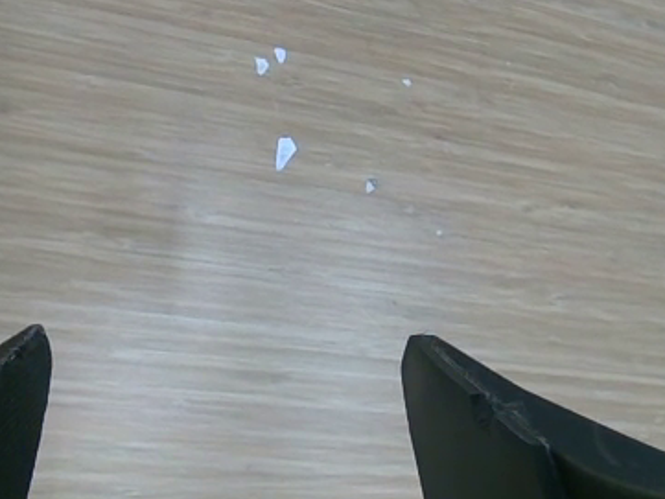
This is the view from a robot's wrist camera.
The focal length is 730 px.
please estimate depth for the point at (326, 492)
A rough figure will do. 15 inches
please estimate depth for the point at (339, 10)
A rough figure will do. 14 inches
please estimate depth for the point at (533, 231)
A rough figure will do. 16 inches
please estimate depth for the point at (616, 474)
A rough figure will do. 3 inches
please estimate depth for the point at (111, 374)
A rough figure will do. 13 inches
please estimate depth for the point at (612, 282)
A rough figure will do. 16 inches
